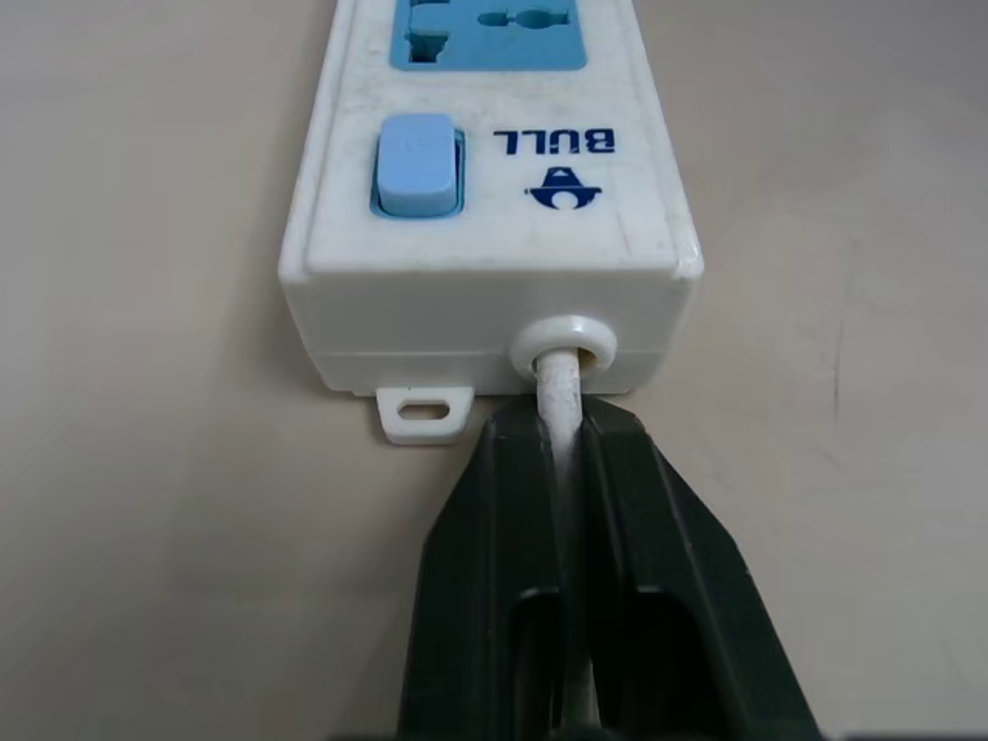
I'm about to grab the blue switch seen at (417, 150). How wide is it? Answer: Probably around 1.2 cm.
